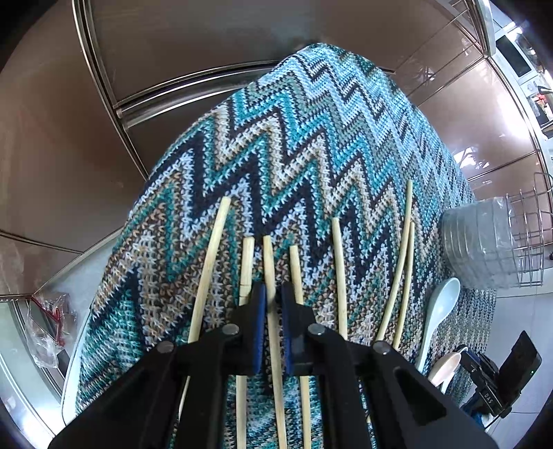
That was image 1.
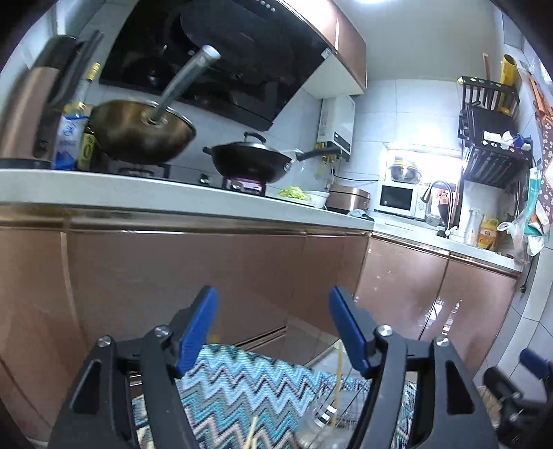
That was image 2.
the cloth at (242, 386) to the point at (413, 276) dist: 92.4 centimeters
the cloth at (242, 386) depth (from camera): 31.6 centimeters
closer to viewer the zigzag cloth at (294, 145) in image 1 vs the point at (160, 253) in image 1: the point at (160, 253) in image 1
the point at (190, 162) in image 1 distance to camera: 11.4 centimeters
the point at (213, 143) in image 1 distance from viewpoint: 12.2 centimeters
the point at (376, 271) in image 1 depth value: 14.8 centimeters
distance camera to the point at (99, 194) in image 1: 25.1 centimeters
